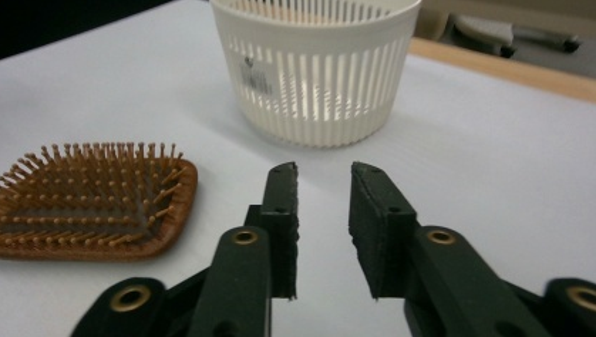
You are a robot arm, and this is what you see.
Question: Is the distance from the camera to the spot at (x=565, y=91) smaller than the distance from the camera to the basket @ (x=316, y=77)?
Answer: no

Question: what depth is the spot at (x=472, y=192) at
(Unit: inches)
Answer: 8.5 inches, roughly.

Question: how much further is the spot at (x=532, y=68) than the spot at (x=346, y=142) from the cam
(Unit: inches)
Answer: 4.9 inches farther.

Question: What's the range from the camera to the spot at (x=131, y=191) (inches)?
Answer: It's roughly 8.0 inches from the lens.

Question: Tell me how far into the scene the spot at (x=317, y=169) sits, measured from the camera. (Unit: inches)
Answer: 9.3 inches from the camera.

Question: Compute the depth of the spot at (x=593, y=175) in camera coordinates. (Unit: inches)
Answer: That's 8.7 inches.

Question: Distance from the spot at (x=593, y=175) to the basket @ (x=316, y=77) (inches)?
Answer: roughly 8.3 inches

